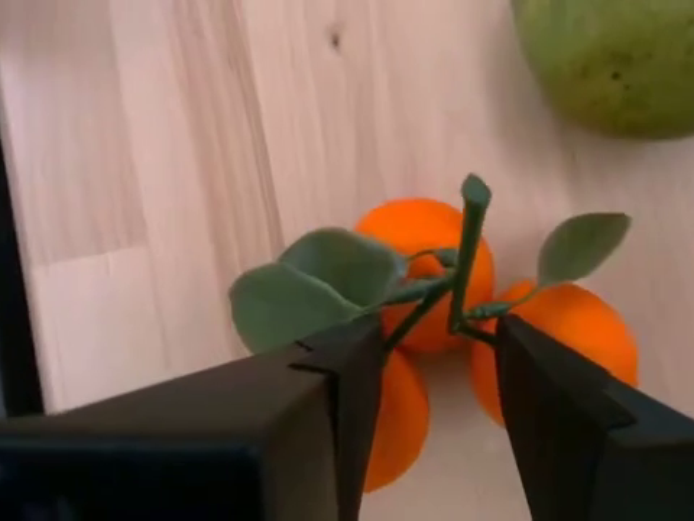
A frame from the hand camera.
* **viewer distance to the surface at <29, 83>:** 17.9cm
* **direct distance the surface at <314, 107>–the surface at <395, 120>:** 2.8cm
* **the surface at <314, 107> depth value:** 15.9cm
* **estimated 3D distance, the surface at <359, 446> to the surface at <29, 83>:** 17.9cm
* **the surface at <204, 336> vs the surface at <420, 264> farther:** the surface at <204, 336>
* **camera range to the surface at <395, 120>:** 15.3cm
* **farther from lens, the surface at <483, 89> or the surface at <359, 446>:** the surface at <483, 89>
